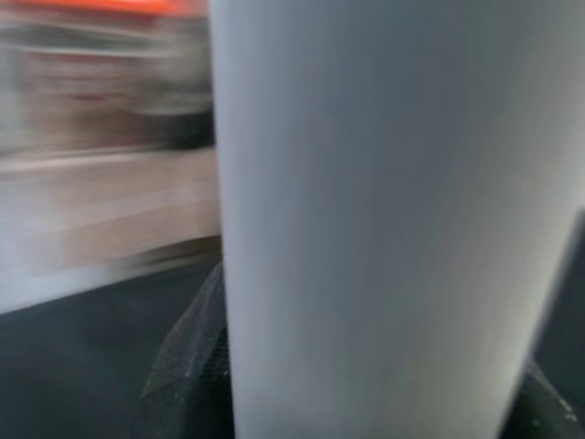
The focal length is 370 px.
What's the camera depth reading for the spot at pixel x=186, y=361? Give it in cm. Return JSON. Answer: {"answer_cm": 6.1}
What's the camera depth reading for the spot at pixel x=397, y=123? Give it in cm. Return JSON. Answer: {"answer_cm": 4.5}
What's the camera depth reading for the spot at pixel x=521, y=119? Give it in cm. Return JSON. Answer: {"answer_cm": 4.4}
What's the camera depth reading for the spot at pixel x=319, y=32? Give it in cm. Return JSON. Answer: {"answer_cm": 4.4}
